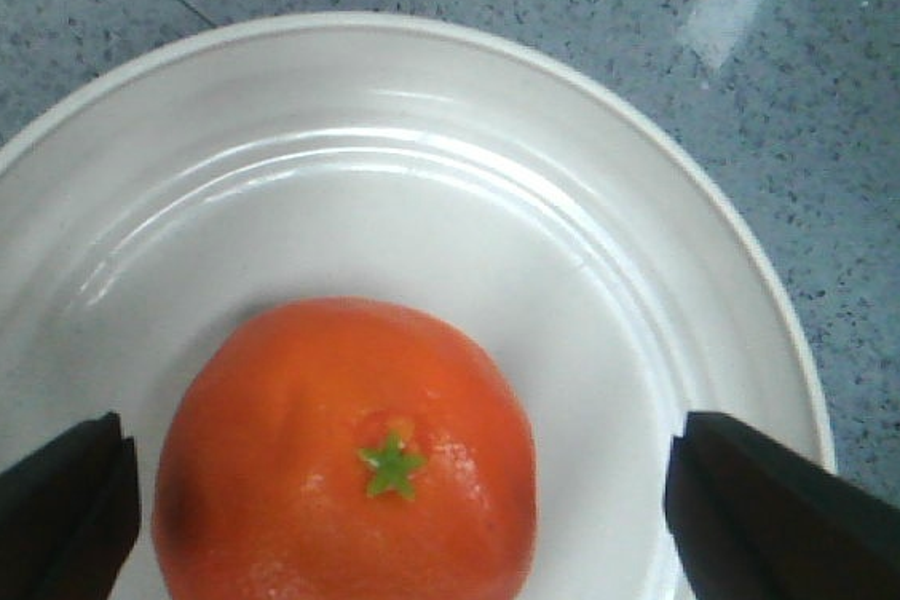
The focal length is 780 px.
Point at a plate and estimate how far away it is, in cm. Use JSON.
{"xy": [425, 165], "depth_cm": 18.9}
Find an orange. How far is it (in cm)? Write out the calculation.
Pixel: (347, 505)
Edge pixels: (157, 500), (533, 500)
Apparent span = 533 − 157 = 376 px
Physical span ≈ 6.3 cm
Distance = focal length × physical span / apparent span = 780 × 6.3 / 376 = 13.1 cm
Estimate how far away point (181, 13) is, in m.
0.190
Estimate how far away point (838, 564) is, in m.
0.071
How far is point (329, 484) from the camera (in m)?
0.119
